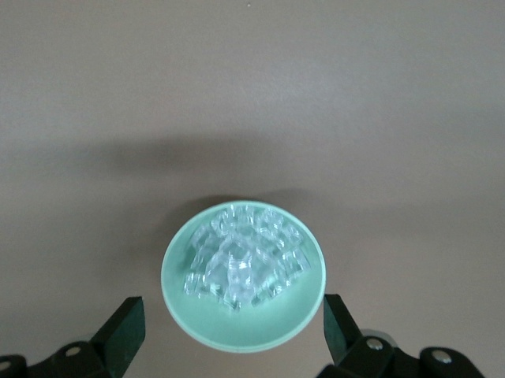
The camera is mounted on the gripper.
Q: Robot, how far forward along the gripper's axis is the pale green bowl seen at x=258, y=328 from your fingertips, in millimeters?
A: 102mm
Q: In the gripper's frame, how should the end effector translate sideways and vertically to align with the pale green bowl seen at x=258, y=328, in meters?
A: 0.015m to the right / 0.078m down
